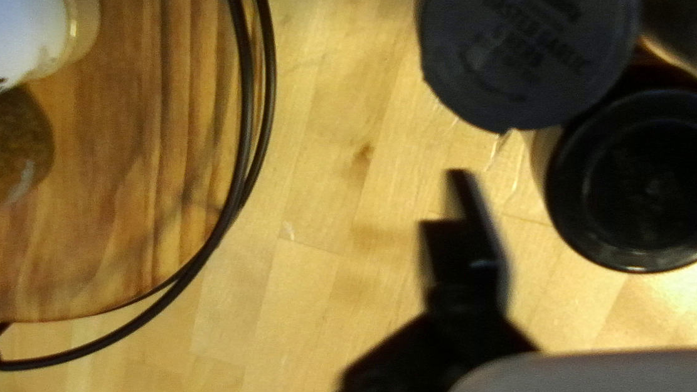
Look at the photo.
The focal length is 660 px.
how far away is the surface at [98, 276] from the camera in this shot 10.5 in
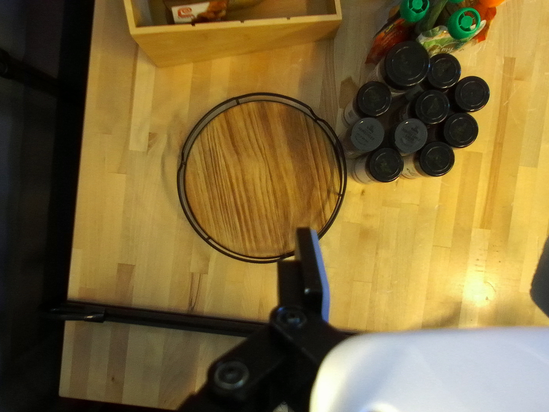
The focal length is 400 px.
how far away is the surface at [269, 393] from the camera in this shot 3.9 in
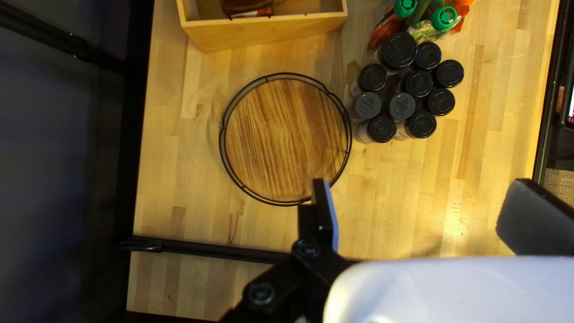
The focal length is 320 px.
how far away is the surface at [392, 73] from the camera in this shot 19.7 in
